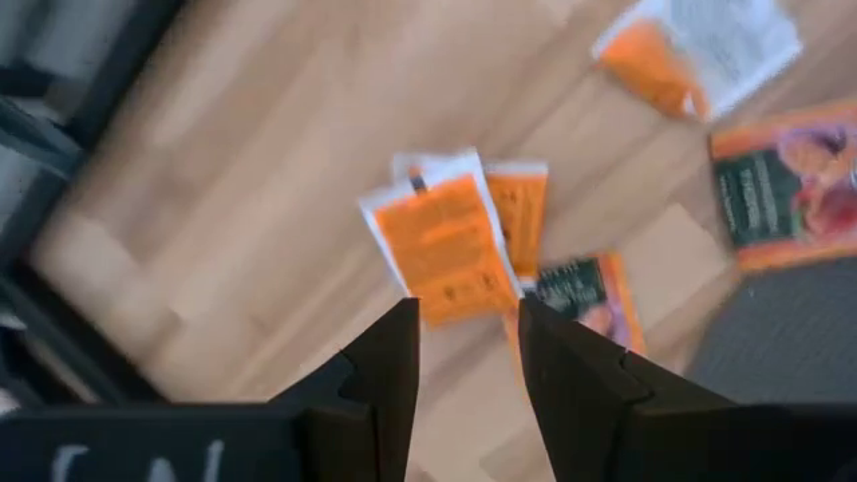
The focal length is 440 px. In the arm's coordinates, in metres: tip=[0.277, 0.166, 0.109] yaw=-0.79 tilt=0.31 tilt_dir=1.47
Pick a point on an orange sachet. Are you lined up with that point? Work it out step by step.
Orange sachet: at (445, 252)
Where the gripper would land: (497, 259)
Offset right in the picture: about -0.025 m
Offset up in the picture: about 0.003 m
Picture right, in the arm's axes = (cos(yaw), sin(yaw)) = (cos(-0.79), sin(-0.79)) = (0.704, -0.710)
Picture up, in the arm's axes = (-sin(yaw), cos(yaw)) = (0.710, 0.704)
Move = offset right * picture right + offset up * picture up = -0.025 * (0.704, -0.710) + 0.003 * (0.710, 0.704) = (-0.015, 0.020) m
Goal = tip + move = (0.277, 0.166) + (-0.015, 0.020) = (0.262, 0.186) m
Distance to move = sqrt((-0.015)^2 + 0.020^2) = 0.025 m
Lined up (within 0.02 m)? 0.025 >= 0.02, so no
